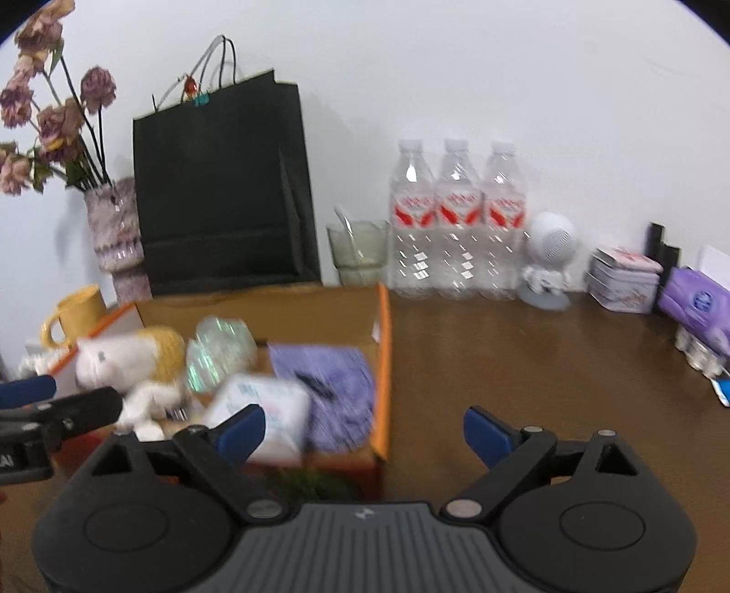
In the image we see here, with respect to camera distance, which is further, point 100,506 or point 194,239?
point 194,239

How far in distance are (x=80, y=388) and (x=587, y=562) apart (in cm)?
40.7

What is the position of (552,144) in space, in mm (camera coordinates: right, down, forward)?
(275, -271, 391)

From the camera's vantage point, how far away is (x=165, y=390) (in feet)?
0.886

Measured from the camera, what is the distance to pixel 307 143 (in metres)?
0.444

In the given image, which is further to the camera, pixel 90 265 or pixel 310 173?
pixel 90 265

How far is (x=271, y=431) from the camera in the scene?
0.188 meters

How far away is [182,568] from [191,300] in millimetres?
381

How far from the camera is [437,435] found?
0.833ft

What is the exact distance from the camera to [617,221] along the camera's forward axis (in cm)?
42.4

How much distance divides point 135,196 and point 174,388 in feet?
1.179

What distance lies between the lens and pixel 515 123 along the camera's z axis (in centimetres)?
38.7

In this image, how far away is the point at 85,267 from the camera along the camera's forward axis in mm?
593

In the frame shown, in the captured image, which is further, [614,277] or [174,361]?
[614,277]

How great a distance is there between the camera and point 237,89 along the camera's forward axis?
31.7 centimetres

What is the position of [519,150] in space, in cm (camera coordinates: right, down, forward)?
(22.2, -25.8, 40.6)

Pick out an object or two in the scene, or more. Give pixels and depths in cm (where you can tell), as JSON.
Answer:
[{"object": "purple cloth", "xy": [340, 388], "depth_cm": 27.6}, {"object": "tin", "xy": [623, 278], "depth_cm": 39.2}, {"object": "glass cup", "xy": [361, 251]}, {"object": "white figurine", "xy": [550, 260], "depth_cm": 41.6}]

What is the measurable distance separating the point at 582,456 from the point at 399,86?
490mm
